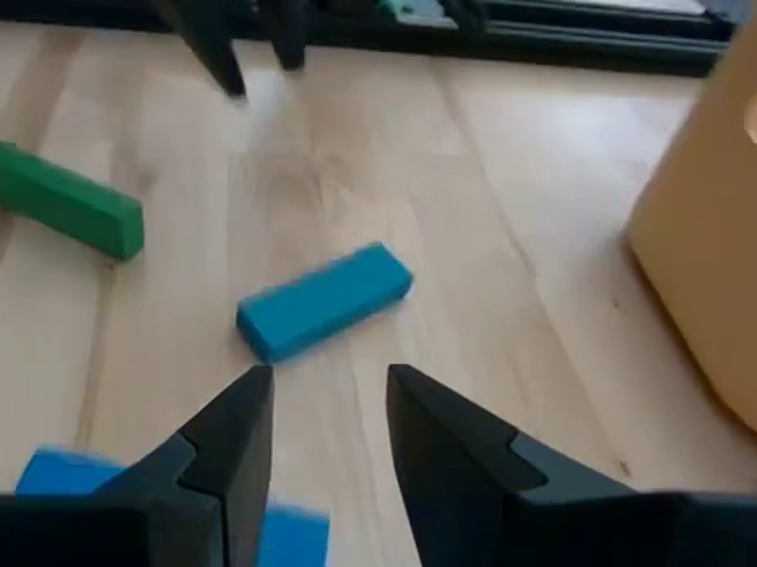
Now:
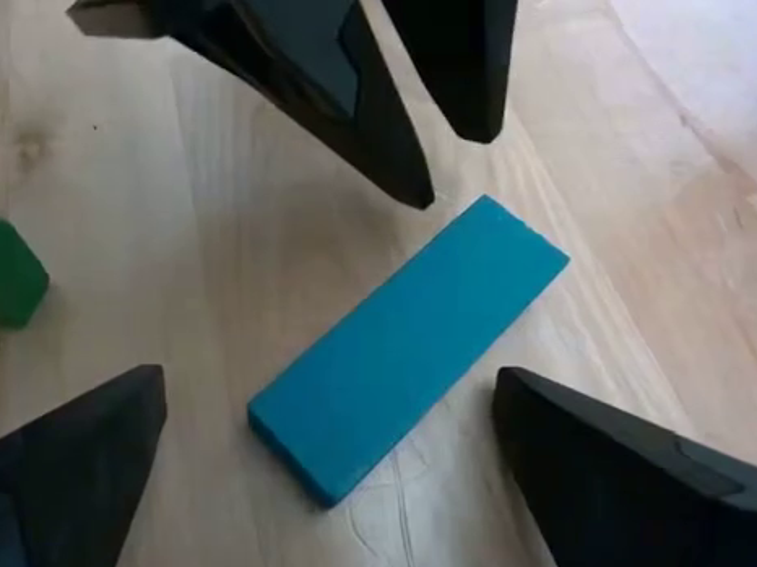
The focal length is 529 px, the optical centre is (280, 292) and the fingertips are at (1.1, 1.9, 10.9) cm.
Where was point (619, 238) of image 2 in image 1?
[454, 288]
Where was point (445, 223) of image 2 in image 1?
[355, 249]
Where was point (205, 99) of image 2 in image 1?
[243, 177]
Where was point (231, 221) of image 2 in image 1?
[247, 232]
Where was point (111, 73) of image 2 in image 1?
[196, 156]
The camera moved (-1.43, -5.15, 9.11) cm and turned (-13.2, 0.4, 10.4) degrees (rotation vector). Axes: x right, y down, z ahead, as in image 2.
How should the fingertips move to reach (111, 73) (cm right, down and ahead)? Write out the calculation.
Match in image 1: (196, 156)
Lens distortion: small
Corrected for the turn = (196, 156) rotated by (13.2, -0.4, -10.4) degrees = (148, 36)
Parallax in x = 148 - 111 = 37 px
Pixels from centre = 148 - 280 = -132 px
Depth = (focal length * move right - pixels from centre * move ahead) / parallax = (529 * (-1.43) - (-132) * 9.11) / 37 = (-756.47 - (-1202.52)) / 37 = 446.05 / 37 = 12.1 cm
Right of the camera = (x - centre x) * depth / focal length = (111 - 280) * 12.1 / 529 = -3.9 cm
Down from the camera = (y - centre y) * depth / focal length = (73 - 292) * 12.1 / 529 = -5.0 cm
Offset = (right, down, depth) - fingertips = (-3.9, -5.0, 12.1) - (1.1, 1.9, 10.9) = (-5.0, -6.9, 1.2) cm
Would the fingertips close on that exact spot? no
